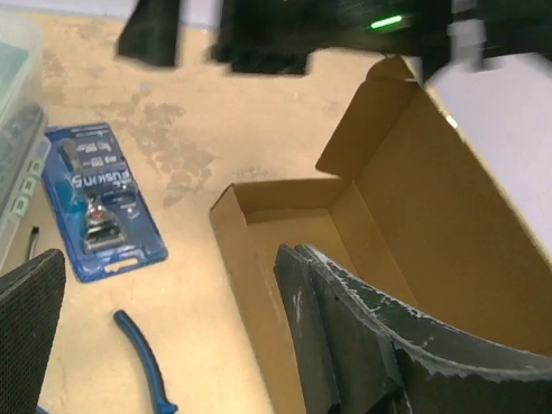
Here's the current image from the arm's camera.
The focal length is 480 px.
* **the blue razor package width (real):** 99mm.
* **camera-to-box at 412,219 distance:** 527mm.
* **the blue razor package distance from viewpoint:** 525mm.
